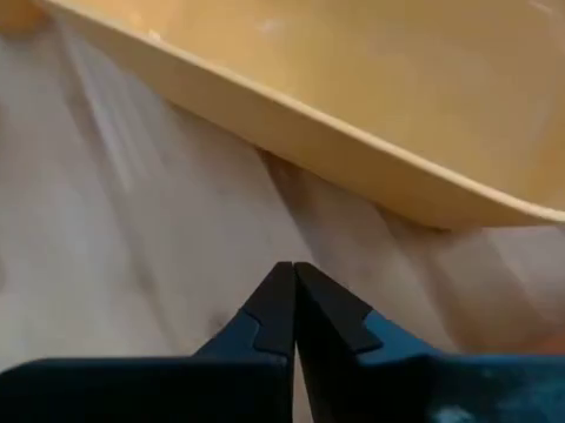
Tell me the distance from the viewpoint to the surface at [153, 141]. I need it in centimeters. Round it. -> It's roughly 24cm from the lens.
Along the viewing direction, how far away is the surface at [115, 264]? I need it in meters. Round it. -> Its depth is about 0.23m.
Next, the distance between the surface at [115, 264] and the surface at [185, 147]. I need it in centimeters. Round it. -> The distance is about 8cm.
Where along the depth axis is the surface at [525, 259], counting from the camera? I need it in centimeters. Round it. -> 19cm from the camera.
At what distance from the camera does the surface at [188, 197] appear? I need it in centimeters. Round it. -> About 23cm from the camera.
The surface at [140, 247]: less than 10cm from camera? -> No
